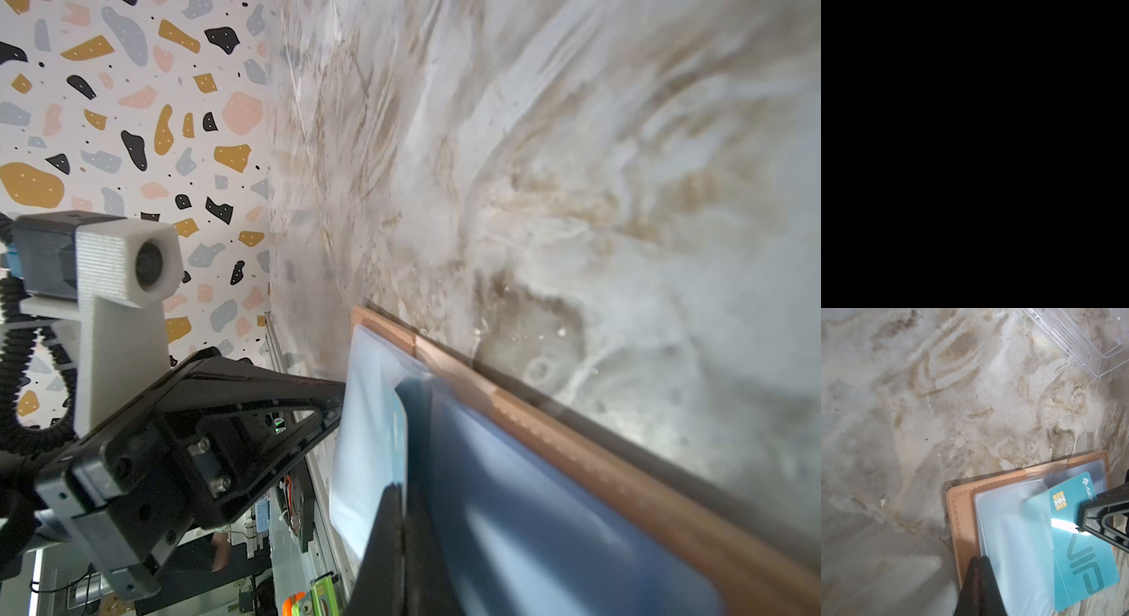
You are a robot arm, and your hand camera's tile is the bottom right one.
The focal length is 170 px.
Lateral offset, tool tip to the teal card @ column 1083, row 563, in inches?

3.0 in to the right.

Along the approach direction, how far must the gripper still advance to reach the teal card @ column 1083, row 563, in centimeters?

2.2 cm.

